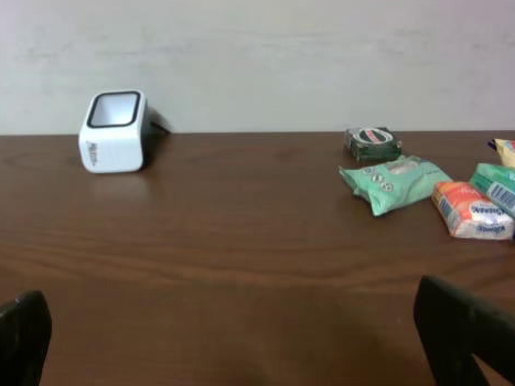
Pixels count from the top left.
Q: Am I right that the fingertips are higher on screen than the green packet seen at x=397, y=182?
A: no
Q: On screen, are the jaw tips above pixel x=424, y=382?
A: yes
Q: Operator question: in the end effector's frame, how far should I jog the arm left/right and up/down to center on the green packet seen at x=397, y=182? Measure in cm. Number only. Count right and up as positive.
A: (19.0, -9.0)
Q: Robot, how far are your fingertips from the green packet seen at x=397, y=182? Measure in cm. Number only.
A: 35.9
